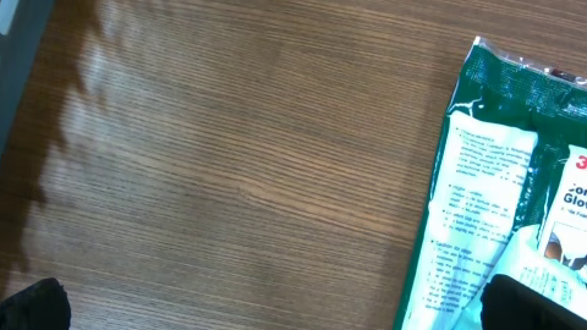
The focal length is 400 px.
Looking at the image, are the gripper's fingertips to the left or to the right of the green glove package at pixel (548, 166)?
Left
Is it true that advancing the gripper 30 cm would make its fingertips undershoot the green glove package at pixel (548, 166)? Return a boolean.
False
